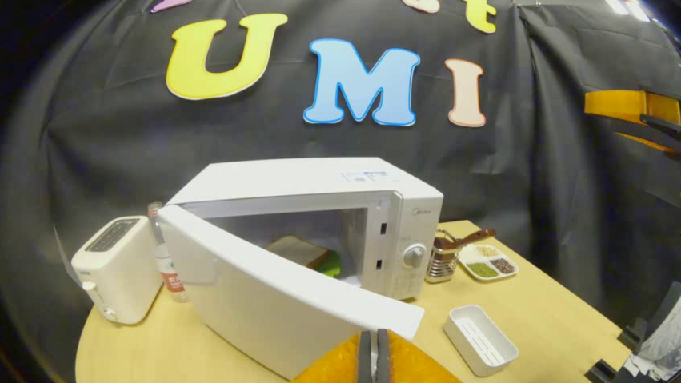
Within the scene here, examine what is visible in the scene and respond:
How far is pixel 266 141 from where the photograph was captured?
724 mm

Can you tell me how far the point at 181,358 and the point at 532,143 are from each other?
4.661ft

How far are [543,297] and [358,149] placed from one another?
29.37 inches

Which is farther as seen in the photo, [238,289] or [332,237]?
[332,237]

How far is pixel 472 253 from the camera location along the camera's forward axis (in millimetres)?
670

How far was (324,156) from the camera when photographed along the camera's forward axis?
31.18 inches

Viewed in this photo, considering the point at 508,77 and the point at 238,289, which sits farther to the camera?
the point at 508,77

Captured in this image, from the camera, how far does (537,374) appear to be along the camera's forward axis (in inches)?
9.13

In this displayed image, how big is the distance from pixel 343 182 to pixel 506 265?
1.825 feet

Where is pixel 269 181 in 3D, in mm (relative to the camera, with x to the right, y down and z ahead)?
(-125, -21, 438)

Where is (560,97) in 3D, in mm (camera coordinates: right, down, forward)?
(946, -528, 753)

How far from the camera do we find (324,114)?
752 millimetres

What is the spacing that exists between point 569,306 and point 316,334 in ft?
2.227

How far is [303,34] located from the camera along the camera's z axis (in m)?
0.651

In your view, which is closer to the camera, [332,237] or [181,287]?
[181,287]

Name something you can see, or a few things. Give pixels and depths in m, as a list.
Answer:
- microwave oven (413, 209): 0.407 m

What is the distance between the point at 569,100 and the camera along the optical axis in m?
0.725

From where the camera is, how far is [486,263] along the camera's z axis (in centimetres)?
61.7
